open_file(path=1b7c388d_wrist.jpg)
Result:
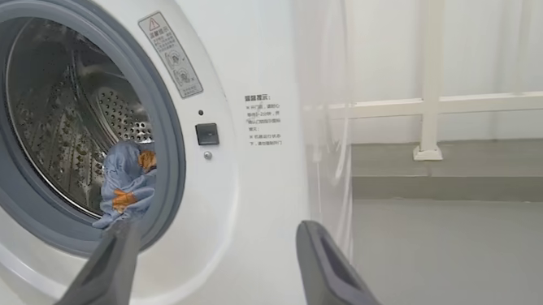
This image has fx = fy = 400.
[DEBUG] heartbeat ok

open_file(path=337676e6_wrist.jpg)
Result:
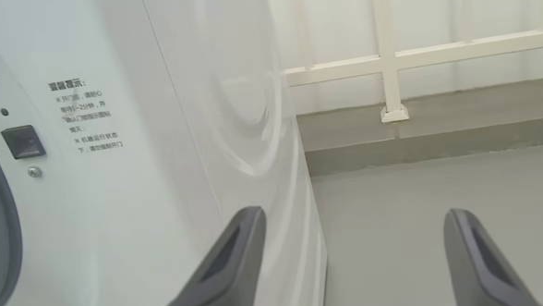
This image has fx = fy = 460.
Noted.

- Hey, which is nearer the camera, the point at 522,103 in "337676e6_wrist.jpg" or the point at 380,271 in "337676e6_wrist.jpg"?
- The point at 380,271 in "337676e6_wrist.jpg"
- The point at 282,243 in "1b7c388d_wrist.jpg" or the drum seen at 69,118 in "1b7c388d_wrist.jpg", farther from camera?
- The drum seen at 69,118 in "1b7c388d_wrist.jpg"
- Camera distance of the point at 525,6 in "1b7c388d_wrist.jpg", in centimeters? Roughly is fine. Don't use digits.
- One hundred nineteen centimetres
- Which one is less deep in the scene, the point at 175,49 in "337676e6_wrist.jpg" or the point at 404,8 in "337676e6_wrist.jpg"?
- The point at 175,49 in "337676e6_wrist.jpg"
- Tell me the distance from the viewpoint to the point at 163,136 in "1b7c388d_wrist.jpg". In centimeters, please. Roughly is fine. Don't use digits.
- Forty-one centimetres
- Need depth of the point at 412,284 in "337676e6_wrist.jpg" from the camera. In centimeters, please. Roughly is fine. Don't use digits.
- Seventy-six centimetres
